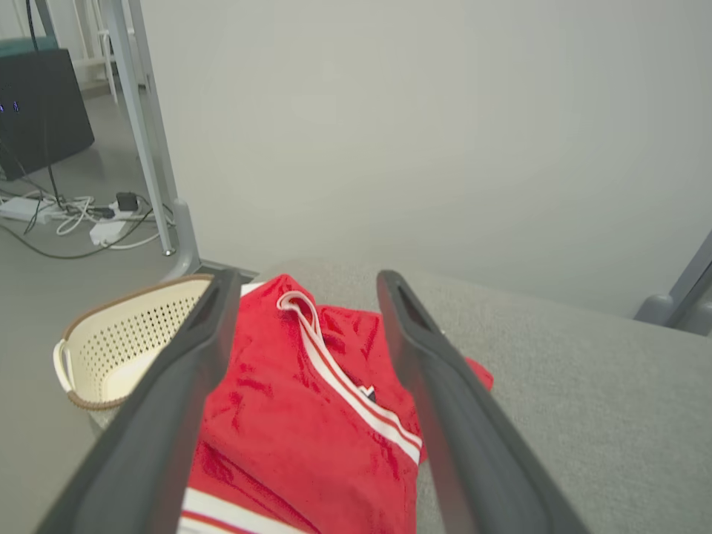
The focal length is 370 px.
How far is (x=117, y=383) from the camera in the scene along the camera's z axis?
1.892 feet

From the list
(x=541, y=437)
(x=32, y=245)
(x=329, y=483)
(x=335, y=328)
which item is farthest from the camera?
(x=32, y=245)

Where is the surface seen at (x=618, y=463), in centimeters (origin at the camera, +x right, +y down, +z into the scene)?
(17.7, 13.3, 25.7)

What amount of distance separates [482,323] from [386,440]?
0.189 meters

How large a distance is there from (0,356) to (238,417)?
98.9cm

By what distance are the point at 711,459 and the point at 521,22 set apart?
1.699 feet

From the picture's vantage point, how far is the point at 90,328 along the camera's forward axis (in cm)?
63.3

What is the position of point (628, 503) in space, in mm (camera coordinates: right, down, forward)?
(170, 148, 235)

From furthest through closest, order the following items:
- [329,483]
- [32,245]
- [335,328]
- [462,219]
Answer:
[32,245]
[462,219]
[335,328]
[329,483]

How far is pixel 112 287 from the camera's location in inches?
40.23

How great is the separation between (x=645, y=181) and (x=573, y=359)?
1.240ft

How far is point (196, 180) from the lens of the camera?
79.2 centimetres

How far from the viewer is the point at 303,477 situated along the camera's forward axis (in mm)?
195

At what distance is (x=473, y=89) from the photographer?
54.9cm

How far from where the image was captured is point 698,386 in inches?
12.61

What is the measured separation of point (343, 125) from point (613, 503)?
589 millimetres

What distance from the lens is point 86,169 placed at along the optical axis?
1533mm

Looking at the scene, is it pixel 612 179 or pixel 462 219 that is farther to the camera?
pixel 462 219

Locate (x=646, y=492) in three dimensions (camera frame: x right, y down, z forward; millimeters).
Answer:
(186, 144, 241)

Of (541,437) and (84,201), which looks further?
(84,201)

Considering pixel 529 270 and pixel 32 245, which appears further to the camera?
pixel 32 245

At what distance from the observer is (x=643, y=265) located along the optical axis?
0.620m

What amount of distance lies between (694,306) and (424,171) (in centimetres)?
50.8
